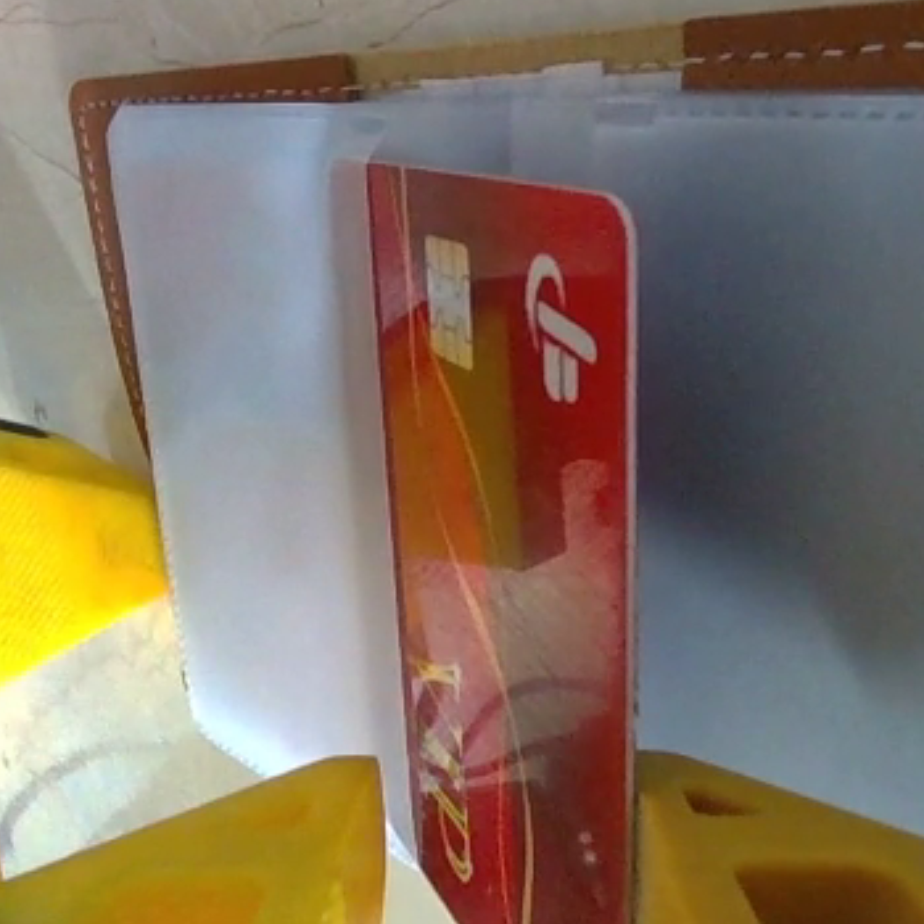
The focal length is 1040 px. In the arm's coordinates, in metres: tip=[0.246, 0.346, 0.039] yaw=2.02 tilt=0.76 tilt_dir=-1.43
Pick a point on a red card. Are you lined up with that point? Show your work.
Red card: pixel (505, 576)
Going straight down, the gripper lands at: (516, 797)
Offset right in the picture ≈ -0.001 m
Offset up in the picture ≈ 0.021 m
Picture right, in the arm's axes = (cos(yaw), sin(yaw)) = (cos(2.02), sin(2.02)) = (-0.434, 0.901)
Picture up, in the arm's axes = (-sin(yaw), cos(yaw)) = (-0.901, -0.434)
Move = offset right × picture right + offset up × picture up = -0.001 × (-0.434, 0.901) + 0.021 × (-0.901, -0.434) = (-0.018, -0.010) m
Target = tip + move = (0.246, 0.346) + (-0.018, -0.010) = (0.228, 0.336) m
Length of the move = √((-0.018)² + (-0.010)²) = 0.021 m
Lined up (within 0.02 m)? 0.021 ≥ 0.02, so no
